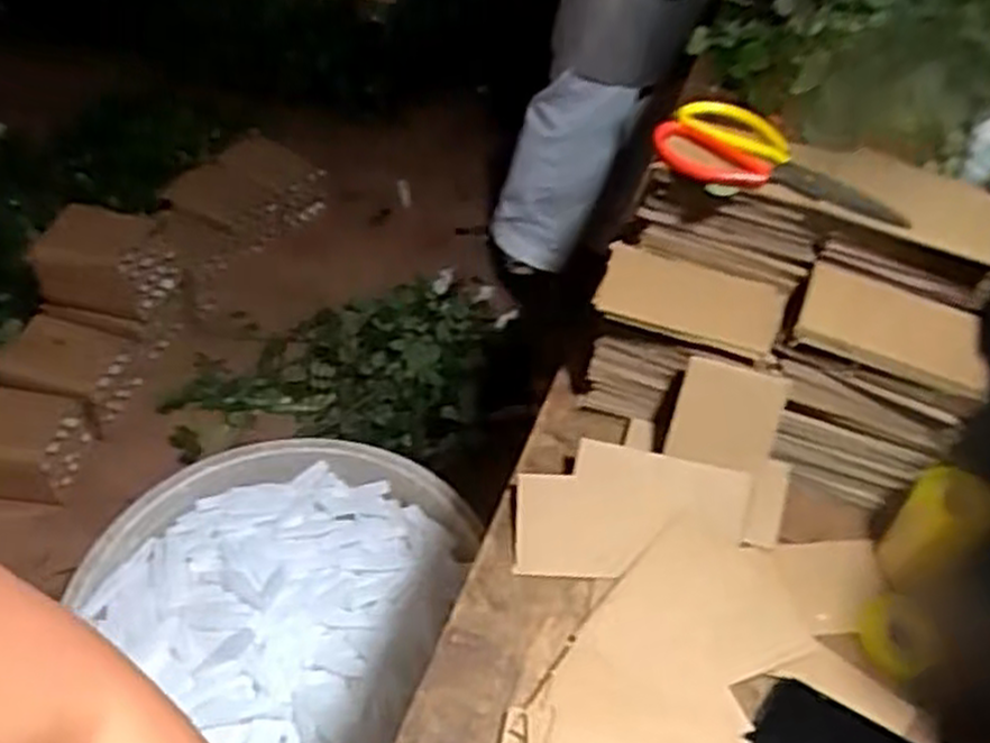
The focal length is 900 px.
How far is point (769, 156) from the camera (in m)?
0.705
